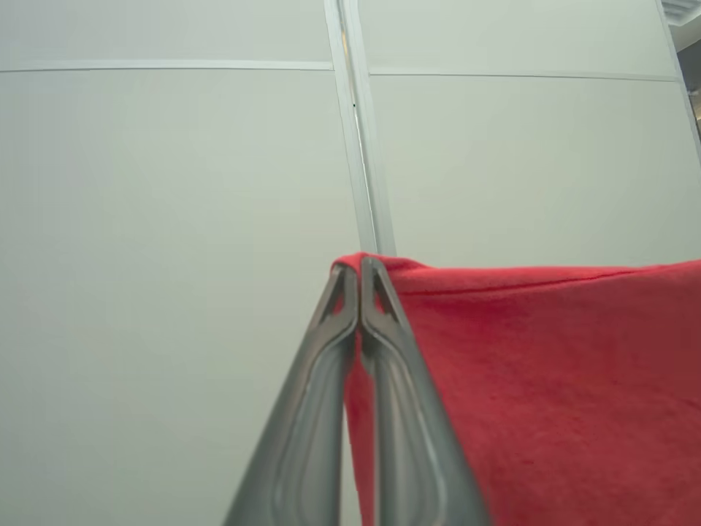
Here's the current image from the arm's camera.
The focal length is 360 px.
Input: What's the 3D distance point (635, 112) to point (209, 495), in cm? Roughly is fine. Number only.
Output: 132
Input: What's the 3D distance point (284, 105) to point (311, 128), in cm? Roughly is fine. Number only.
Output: 7
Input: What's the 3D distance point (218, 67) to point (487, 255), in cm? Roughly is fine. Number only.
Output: 67
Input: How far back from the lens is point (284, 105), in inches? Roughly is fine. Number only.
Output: 28
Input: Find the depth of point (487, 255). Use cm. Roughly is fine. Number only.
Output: 78
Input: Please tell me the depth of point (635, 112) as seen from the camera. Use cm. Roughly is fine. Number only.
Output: 93
